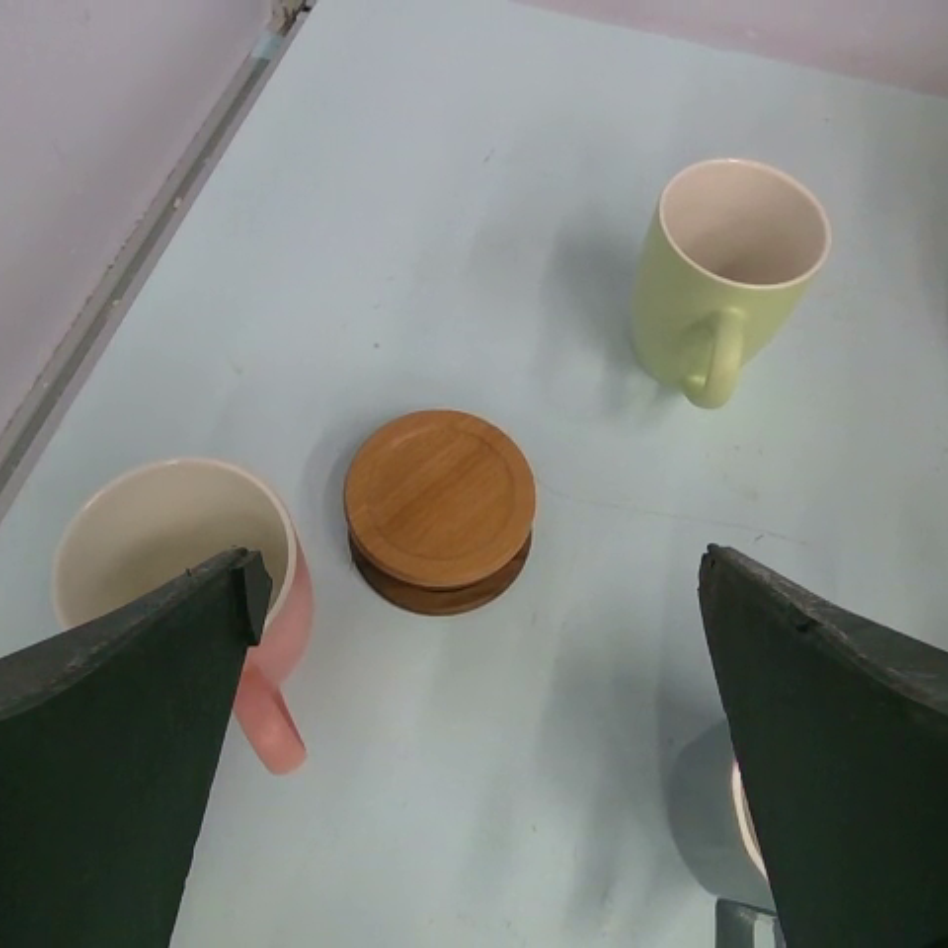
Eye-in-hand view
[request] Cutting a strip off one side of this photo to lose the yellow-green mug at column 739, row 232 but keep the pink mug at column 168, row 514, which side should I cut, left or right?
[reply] right
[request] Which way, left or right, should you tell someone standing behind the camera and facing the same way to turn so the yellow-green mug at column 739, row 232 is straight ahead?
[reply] right
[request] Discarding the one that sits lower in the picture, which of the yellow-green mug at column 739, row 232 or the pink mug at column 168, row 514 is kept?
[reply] the yellow-green mug
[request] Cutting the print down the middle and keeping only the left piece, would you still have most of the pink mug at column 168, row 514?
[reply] yes
